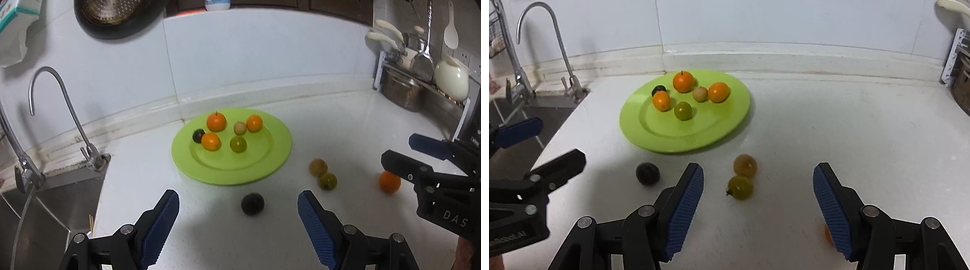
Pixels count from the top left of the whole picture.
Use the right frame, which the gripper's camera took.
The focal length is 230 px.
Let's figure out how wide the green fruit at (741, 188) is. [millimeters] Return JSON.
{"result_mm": 28}

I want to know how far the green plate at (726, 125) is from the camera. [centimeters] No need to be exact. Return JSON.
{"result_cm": 32}

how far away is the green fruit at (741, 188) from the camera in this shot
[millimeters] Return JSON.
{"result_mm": 227}

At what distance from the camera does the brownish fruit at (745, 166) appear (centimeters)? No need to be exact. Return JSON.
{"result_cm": 25}

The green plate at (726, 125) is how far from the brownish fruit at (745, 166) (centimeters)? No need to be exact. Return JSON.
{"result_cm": 8}

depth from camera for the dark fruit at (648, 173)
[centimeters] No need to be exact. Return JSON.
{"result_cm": 24}

